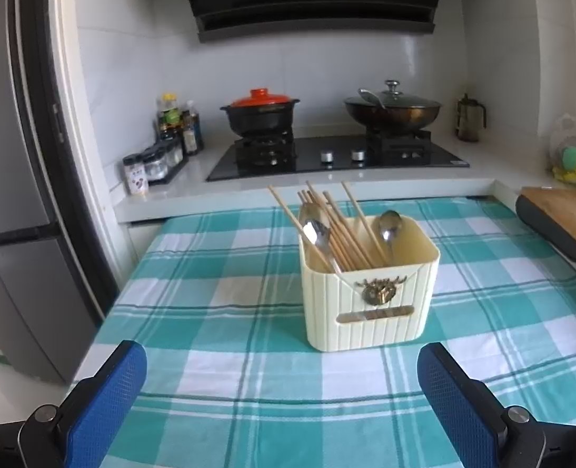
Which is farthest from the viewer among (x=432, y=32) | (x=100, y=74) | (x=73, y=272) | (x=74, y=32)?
(x=432, y=32)

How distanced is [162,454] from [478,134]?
4.422ft

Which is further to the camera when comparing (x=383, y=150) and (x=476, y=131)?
(x=476, y=131)

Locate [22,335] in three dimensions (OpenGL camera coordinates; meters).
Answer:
(-1.086, -0.399, -0.955)

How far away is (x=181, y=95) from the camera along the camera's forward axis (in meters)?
1.156

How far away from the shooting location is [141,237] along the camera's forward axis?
2.690 ft

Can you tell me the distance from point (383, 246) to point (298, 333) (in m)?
0.166

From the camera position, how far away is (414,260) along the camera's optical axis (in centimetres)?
40.1

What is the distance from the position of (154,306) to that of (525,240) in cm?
73.7

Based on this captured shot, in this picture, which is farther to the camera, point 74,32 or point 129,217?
point 129,217

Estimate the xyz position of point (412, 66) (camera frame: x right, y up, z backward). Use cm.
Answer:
(49.4, 67.1, -110.3)

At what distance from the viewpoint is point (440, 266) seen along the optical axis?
1.707 feet

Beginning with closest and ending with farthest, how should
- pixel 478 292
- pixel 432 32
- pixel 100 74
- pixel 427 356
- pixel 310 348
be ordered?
pixel 427 356
pixel 310 348
pixel 478 292
pixel 100 74
pixel 432 32

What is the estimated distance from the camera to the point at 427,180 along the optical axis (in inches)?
28.96

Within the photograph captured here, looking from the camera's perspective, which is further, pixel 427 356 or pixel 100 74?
pixel 100 74

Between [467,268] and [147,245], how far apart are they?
77.7 centimetres

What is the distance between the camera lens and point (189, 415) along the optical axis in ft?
1.030

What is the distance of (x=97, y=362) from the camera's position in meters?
0.381

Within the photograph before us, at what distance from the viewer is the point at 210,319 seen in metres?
0.458

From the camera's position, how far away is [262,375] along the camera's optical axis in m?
0.363

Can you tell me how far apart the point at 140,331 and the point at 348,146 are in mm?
855

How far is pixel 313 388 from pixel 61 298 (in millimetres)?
900

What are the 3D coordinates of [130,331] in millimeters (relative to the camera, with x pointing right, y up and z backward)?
(-238, -146, -437)
